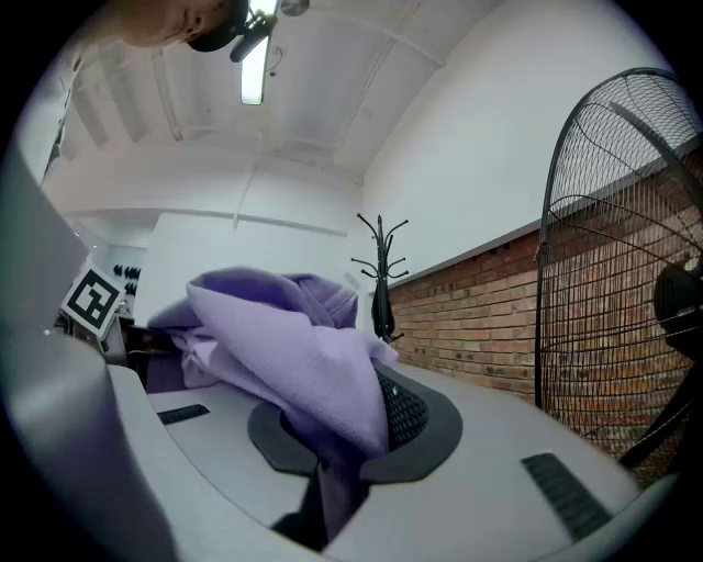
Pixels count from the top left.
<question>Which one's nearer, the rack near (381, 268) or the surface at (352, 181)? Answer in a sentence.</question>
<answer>Of the rack near (381, 268) and the surface at (352, 181), the lower depth value goes to the rack near (381, 268).</answer>
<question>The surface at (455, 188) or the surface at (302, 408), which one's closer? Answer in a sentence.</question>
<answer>The surface at (302, 408) and the surface at (455, 188) differ in depth, and the closer of them is the surface at (302, 408).</answer>
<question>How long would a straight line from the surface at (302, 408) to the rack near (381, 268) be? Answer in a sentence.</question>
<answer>The distance separating the surface at (302, 408) and the rack near (381, 268) is roughly 0.82 m.</answer>
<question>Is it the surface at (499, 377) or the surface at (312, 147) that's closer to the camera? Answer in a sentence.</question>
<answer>Between the surface at (499, 377) and the surface at (312, 147), the one that comes first in depth is the surface at (499, 377).</answer>
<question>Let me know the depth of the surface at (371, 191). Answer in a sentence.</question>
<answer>Seen from the camera, the surface at (371, 191) lies at a depth of 1.80 m.</answer>
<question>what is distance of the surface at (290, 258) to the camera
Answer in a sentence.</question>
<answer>The surface at (290, 258) appears at a camera distance of 1.59 m.</answer>
